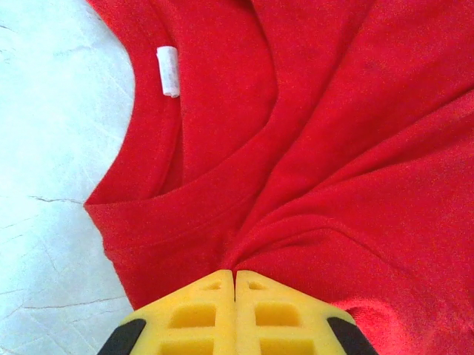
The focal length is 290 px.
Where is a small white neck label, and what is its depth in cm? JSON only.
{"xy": [167, 53], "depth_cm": 15.5}
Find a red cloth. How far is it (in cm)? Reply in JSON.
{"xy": [308, 163], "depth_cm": 14.4}
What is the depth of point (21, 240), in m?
0.14
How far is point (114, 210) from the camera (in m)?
0.14
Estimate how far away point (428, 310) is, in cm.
13.0
